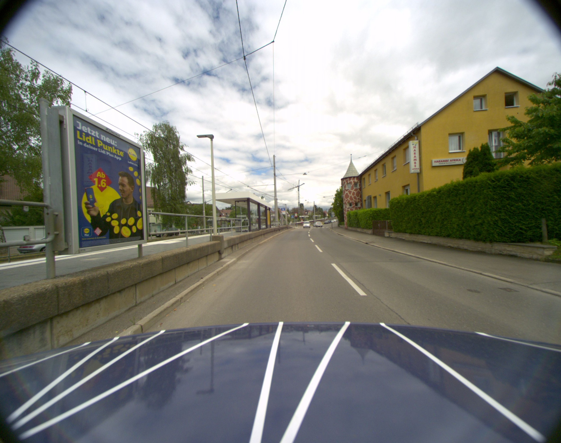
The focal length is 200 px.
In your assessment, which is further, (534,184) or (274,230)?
(274,230)

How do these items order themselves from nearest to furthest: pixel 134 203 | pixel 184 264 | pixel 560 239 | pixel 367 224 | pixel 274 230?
pixel 134 203 → pixel 184 264 → pixel 560 239 → pixel 367 224 → pixel 274 230

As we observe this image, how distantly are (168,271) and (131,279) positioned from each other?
0.98m

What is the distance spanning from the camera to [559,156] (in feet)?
22.3

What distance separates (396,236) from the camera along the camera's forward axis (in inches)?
561

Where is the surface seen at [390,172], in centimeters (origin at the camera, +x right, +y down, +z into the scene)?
(1141, -531, 2058)

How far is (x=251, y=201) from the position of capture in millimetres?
14579

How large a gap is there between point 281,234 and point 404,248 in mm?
15998

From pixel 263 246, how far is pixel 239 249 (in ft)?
11.3

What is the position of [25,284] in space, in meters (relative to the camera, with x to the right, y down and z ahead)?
(-3.70, 0.87, 2.85)

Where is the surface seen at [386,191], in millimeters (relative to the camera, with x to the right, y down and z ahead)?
(11660, -3634, 21968)

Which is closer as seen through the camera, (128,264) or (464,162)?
(128,264)

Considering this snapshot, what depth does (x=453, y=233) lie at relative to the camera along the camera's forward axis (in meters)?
8.92

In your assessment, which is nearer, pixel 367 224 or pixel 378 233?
pixel 378 233

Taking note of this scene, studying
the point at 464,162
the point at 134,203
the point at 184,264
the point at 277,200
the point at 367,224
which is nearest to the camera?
the point at 134,203

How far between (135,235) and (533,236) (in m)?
11.2

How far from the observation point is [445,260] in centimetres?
754

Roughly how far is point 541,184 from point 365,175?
2372 centimetres

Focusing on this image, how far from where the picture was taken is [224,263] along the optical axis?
7574mm

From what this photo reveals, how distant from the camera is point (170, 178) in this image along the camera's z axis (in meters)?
24.6

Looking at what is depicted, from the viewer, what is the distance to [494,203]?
6940 mm

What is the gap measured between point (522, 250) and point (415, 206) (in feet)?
17.9

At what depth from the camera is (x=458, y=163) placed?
47.6 feet
